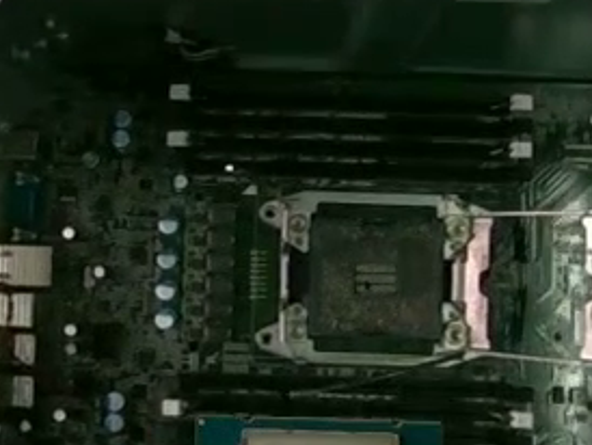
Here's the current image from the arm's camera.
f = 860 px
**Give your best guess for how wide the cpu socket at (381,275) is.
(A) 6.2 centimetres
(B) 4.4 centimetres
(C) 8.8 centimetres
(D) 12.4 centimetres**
C

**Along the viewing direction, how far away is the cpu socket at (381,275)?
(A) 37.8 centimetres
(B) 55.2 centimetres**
A

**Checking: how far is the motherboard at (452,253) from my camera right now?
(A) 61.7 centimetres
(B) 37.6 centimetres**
B

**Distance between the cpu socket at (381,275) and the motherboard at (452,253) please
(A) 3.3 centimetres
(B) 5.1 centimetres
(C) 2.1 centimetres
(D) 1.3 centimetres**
A

